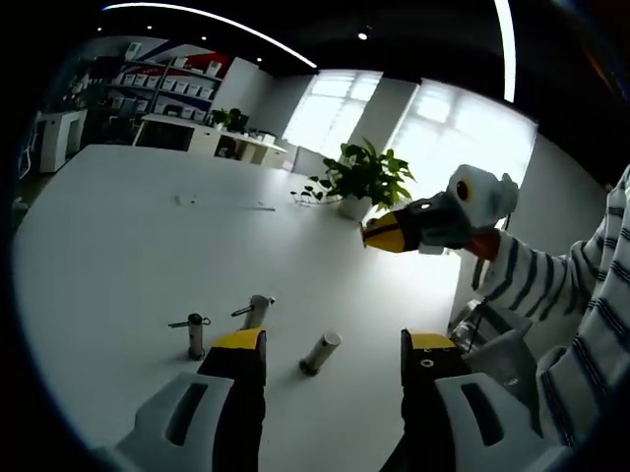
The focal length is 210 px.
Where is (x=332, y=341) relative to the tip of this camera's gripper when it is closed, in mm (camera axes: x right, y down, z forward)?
(-1, 41, 73)

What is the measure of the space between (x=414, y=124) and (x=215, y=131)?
2.680 meters

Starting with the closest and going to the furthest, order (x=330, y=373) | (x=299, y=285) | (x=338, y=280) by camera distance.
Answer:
(x=330, y=373)
(x=299, y=285)
(x=338, y=280)

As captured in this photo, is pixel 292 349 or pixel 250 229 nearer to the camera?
pixel 292 349

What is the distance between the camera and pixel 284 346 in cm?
22.9

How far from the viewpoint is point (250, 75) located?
12.183ft

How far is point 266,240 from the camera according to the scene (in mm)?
434

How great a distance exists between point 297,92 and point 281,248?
4.688 m

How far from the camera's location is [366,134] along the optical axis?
266.2cm

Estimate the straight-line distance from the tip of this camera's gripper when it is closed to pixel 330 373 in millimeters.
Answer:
148

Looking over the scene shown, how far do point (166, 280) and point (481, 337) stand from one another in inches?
62.22

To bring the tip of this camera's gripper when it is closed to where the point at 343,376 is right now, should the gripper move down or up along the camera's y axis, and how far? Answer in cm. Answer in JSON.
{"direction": "down", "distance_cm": 11.3}

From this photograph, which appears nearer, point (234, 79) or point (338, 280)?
point (338, 280)

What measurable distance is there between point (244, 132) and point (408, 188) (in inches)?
113.17

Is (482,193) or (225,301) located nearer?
(482,193)

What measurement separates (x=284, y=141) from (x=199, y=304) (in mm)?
4329

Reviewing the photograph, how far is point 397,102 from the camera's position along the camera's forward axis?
2.343 metres

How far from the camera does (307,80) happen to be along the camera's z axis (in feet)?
11.691

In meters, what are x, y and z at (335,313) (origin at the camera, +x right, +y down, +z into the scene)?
(0.009, 0.120, 0.329)

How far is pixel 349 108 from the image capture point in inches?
118.46

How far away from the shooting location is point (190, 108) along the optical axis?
3.217 metres

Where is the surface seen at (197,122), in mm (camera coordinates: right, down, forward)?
(-2907, -2602, 3335)

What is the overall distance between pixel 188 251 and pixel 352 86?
389.5 cm

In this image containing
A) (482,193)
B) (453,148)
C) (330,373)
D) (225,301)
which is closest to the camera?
(482,193)

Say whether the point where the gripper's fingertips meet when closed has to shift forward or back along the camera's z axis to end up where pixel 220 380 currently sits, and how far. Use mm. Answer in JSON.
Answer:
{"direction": "back", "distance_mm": 59}

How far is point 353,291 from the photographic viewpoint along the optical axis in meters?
0.415

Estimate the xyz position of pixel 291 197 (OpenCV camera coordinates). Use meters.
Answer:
(-0.151, -0.175, 0.813)
